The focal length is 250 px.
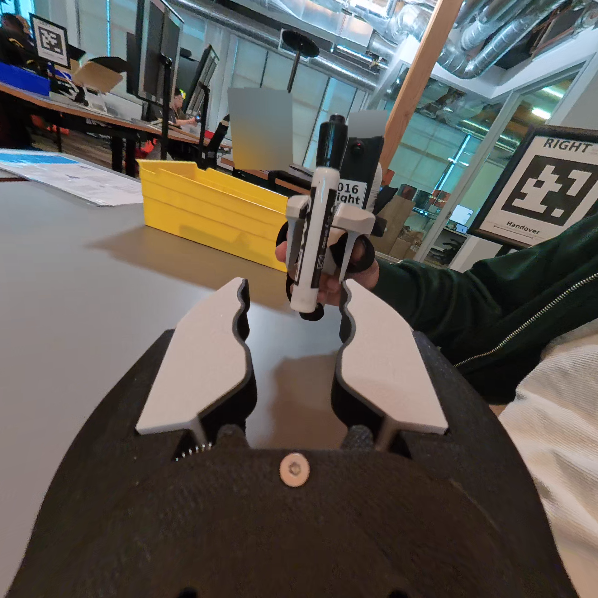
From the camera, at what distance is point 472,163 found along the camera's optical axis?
334.2cm

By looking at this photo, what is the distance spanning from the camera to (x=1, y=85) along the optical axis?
1.494 metres

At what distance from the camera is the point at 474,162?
3.319 meters

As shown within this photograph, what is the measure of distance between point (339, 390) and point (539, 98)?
15.660 ft

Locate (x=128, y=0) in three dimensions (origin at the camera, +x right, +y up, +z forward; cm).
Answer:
(-337.9, 589.8, 496.2)

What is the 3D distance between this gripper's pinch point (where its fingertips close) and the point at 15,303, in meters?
0.253

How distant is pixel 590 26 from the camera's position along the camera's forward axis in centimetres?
213.8

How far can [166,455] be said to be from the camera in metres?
0.056

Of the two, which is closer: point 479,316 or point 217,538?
point 217,538

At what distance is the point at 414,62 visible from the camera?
7.472 feet

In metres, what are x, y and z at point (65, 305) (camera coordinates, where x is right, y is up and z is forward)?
(-0.217, -0.006, 0.233)

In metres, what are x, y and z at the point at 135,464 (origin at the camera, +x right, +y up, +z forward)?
(-0.036, -0.036, 0.054)

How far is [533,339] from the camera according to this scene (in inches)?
11.81

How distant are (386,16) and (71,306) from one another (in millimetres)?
4878

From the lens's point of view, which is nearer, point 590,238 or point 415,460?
point 415,460

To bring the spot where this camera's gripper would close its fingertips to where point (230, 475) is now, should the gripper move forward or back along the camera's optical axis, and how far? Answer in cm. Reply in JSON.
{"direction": "back", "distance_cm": 9.5}

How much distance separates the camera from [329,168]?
14.9 centimetres

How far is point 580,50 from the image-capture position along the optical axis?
2206mm

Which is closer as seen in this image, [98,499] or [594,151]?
[98,499]

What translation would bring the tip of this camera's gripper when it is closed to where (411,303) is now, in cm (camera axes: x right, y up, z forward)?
(15.5, -1.5, 19.8)

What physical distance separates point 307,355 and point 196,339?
0.695ft

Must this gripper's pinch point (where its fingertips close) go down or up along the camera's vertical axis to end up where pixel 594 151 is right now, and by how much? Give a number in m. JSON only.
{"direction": "up", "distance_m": 0.361}

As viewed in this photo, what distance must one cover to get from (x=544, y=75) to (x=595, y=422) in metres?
4.003

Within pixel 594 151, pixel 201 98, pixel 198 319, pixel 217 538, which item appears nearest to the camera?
pixel 217 538

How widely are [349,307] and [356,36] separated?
5711 mm

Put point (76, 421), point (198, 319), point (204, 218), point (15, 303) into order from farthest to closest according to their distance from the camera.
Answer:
point (204, 218)
point (15, 303)
point (76, 421)
point (198, 319)

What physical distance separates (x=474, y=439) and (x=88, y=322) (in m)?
0.284
